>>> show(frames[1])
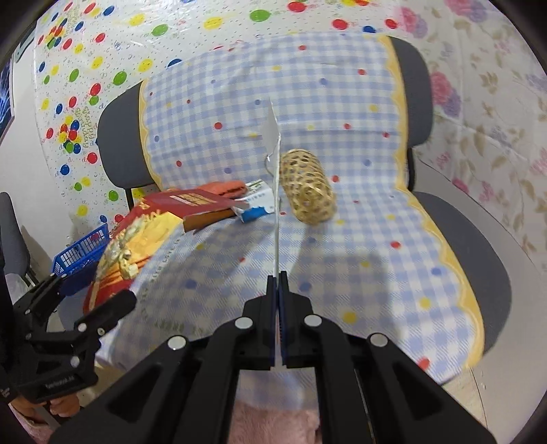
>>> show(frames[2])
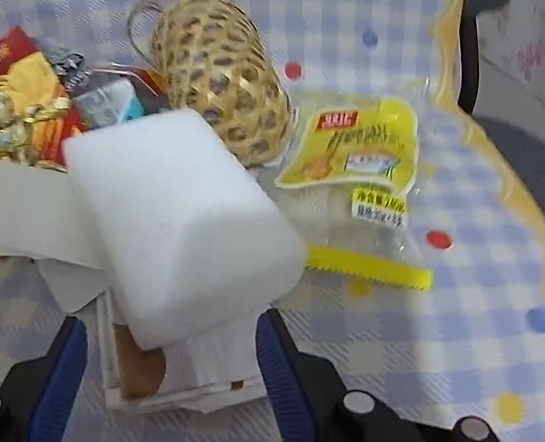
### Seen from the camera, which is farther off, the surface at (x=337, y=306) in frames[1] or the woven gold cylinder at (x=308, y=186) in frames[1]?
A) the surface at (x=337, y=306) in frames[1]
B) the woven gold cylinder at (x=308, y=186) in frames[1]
B

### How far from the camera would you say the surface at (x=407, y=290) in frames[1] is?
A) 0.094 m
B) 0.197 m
B

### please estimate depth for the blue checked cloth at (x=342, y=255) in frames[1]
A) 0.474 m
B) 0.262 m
B

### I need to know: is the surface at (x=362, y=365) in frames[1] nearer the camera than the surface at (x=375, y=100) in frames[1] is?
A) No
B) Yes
B

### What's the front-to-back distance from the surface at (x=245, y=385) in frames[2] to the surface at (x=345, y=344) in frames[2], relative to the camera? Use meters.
0.028 m

